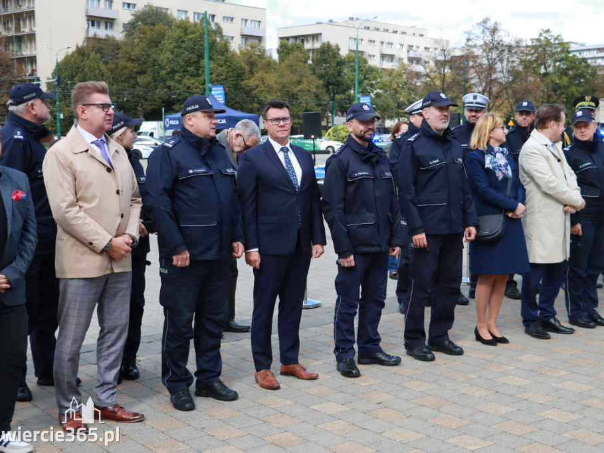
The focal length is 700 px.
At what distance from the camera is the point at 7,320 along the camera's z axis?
4.32 m

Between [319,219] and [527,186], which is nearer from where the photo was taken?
[319,219]

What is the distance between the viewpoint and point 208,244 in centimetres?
515

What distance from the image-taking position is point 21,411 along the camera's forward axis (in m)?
5.05

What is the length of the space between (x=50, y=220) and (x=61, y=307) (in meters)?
0.72

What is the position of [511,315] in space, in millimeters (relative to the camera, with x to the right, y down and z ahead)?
(2422, 1027, 8060)

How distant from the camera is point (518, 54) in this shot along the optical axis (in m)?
49.3

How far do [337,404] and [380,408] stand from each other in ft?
1.05

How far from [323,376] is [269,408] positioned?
87cm

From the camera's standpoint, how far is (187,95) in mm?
65071

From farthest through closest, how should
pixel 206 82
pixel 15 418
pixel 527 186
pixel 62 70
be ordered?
pixel 62 70
pixel 206 82
pixel 527 186
pixel 15 418

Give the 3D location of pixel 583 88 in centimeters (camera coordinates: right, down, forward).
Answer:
(2352, -1154, 5819)

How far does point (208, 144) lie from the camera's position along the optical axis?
208 inches

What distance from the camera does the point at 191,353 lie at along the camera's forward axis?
6.58m

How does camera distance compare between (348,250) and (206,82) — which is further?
(206,82)

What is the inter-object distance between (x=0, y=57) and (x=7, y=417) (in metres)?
43.2

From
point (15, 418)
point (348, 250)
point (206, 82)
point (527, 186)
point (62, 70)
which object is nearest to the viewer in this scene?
point (15, 418)

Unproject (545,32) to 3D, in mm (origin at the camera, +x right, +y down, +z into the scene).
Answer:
(19907, -15812, 56815)

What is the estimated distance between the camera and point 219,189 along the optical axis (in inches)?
206

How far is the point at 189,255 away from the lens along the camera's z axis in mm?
5117

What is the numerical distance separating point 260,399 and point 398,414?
1.07 m

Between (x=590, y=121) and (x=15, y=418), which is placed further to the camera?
(x=590, y=121)

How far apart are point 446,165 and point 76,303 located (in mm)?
3369
